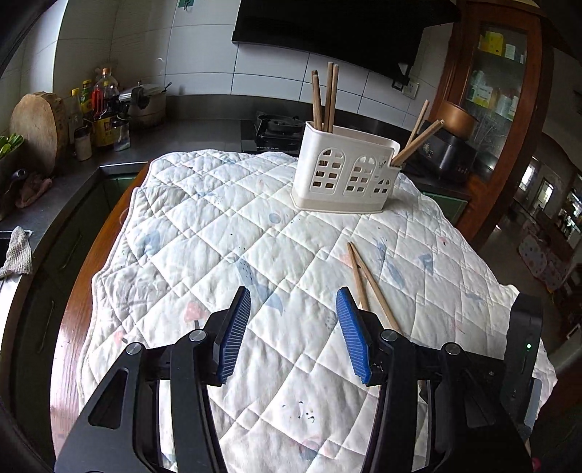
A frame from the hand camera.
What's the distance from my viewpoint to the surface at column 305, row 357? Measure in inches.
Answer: 7.9 inches
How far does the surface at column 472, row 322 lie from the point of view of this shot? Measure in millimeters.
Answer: 257 millimeters
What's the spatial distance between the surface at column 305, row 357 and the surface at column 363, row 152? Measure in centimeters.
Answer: 30.5 centimeters
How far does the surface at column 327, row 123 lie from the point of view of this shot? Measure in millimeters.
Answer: 294 millimeters
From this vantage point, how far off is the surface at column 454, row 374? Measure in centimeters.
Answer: 5.0 centimeters
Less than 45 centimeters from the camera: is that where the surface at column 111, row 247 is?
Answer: yes
